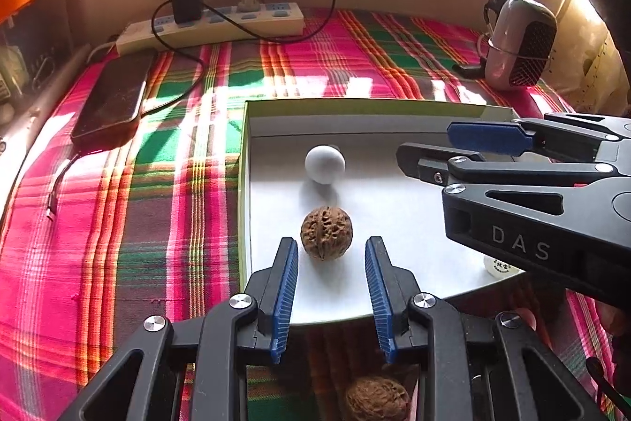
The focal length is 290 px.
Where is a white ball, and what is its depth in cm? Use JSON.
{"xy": [323, 163], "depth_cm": 18.2}
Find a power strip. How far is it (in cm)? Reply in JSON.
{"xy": [277, 19], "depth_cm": 32.7}
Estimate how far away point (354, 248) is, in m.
0.17
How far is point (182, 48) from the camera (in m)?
0.31
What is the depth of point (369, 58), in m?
0.33
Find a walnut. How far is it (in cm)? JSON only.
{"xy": [326, 229], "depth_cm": 14.7}
